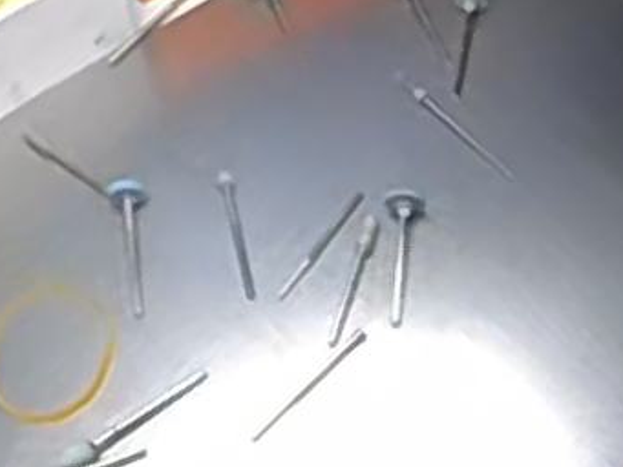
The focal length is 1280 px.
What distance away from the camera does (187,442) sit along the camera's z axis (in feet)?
1.151

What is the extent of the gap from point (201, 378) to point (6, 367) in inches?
2.24

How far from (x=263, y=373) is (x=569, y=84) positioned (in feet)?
0.442

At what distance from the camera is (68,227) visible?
389 mm

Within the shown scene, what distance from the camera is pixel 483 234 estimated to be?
0.376 m

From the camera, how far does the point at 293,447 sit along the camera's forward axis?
34.4cm

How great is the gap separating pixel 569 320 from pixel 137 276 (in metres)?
0.126

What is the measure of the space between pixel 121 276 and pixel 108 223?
0.064 feet

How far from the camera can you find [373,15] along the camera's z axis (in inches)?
16.78

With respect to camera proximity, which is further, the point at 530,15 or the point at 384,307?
the point at 530,15

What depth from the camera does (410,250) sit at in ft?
1.227

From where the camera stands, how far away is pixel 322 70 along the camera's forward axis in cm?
41.5

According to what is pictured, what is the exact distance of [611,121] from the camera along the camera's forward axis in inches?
15.61

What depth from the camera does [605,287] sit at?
1.188 feet

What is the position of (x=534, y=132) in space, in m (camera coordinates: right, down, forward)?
(0.069, -0.031, 0.395)

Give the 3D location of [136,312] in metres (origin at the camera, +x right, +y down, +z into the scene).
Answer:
(-0.051, 0.023, 0.373)

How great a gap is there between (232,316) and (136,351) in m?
0.029

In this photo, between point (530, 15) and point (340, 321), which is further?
point (530, 15)

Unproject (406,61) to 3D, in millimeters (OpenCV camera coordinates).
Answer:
(31, -56, 414)

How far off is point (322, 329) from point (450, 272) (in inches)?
1.60
